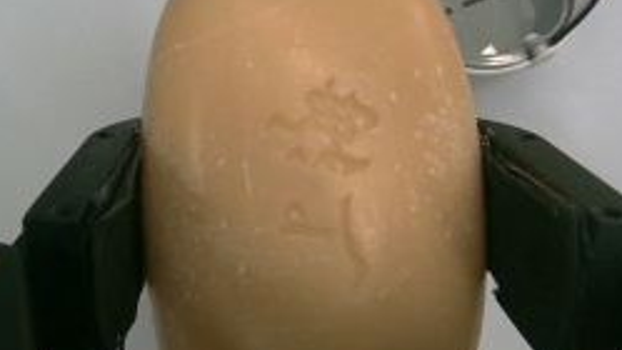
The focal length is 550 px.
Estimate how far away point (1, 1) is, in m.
0.224
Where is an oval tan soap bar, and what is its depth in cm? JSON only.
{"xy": [313, 223], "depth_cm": 7.3}
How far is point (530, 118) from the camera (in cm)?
21.9
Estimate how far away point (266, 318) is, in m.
0.073
